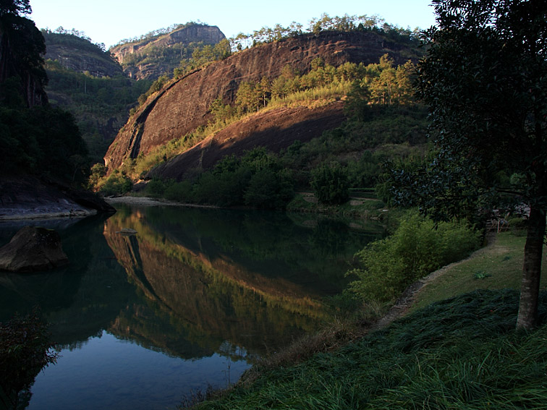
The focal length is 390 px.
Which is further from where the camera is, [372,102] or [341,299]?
[372,102]

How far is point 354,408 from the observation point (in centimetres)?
342

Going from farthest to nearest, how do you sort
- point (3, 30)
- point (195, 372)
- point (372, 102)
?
point (372, 102) → point (3, 30) → point (195, 372)

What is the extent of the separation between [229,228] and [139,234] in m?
7.32

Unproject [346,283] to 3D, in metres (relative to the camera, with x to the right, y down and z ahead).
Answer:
(2.63, 2.80, 14.09)

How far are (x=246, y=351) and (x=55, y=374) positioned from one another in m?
3.78

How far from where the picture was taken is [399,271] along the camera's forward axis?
10795 millimetres

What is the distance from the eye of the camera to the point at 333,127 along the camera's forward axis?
217ft

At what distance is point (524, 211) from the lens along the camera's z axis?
443cm

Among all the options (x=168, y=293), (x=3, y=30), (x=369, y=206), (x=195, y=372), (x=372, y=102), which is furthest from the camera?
(x=372, y=102)

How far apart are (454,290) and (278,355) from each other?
160 inches

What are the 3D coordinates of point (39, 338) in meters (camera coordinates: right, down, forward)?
(-3.20, 1.82, 5.24)

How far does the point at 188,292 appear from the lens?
13359 mm

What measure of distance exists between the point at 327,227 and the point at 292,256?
471 inches

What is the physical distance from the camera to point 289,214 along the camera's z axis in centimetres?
4427

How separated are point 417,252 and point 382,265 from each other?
1.54 meters

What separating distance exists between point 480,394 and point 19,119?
44.7 meters

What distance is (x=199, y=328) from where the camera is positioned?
9.96m

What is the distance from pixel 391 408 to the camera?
3179 millimetres

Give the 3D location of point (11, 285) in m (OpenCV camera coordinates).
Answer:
(-8.99, 2.76, 13.12)

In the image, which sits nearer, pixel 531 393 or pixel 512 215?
pixel 531 393

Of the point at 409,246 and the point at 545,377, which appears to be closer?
the point at 545,377

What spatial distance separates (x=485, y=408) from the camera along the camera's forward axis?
2835 millimetres
